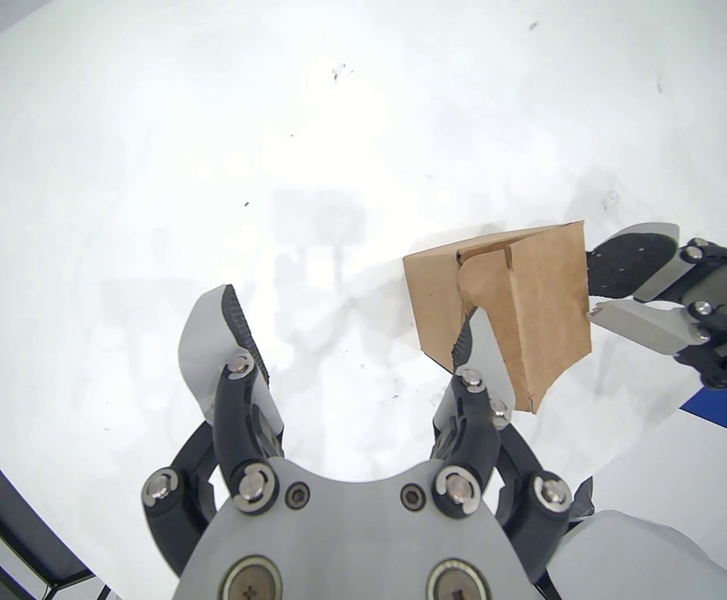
Operator: Compute the depth difference, the spot at [484, 42] minus the spot at [548, 311].
(1) 34 millimeters
(2) 60 millimeters
(3) 104 millimeters
(4) 181 millimeters
Robot: 2
Operator: Which is at a greater distance from the camera, the spot at [512, 208] or the spot at [235, 92]?
(1) the spot at [235, 92]
(2) the spot at [512, 208]
Robot: 2
Operator: Does the gap between the lens and the spot at [275, 586] exceed 77 millimeters?
(1) Yes
(2) No
Robot: 2
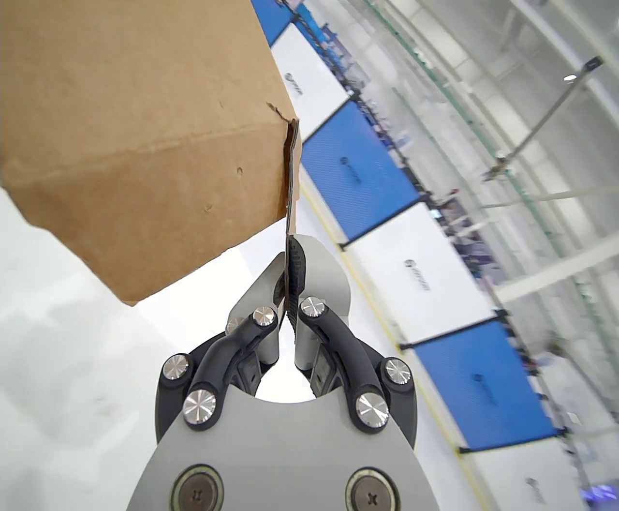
Operator: Which is at a greater distance from the camera, the spot at [396, 110] or the spot at [444, 398]?
(1) the spot at [396, 110]
(2) the spot at [444, 398]
Robot: 1
Operator: Does the gap between the lens and the spot at [513, 29] exceed 1900 millimeters?
(1) Yes
(2) No
Robot: 1
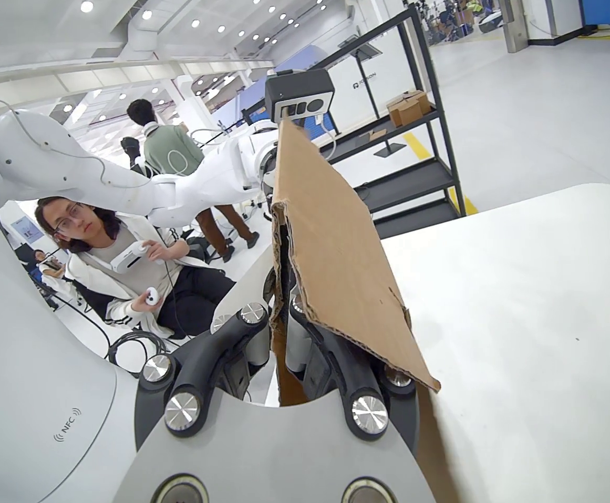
Operator: Which is at a greater distance from the camera, the spot at [445, 457] or the spot at [279, 284]?
(1) the spot at [445, 457]
(2) the spot at [279, 284]
Robot: 1
Operator: Does the gap between the lens and the spot at [111, 28] exceed 1400 millimeters?
(1) Yes
(2) No
Robot: 1
